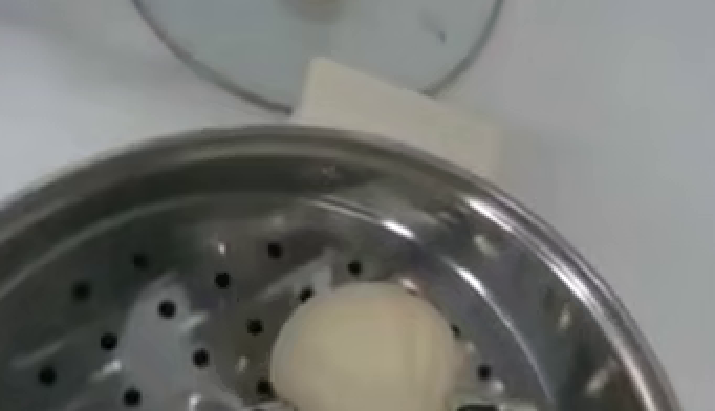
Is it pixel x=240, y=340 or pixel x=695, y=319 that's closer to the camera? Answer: pixel x=240, y=340
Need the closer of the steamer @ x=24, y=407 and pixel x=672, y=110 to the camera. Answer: the steamer @ x=24, y=407
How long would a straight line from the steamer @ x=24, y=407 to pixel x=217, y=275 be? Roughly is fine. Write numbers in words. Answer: three inches
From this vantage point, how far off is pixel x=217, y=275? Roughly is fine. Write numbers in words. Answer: eleven inches
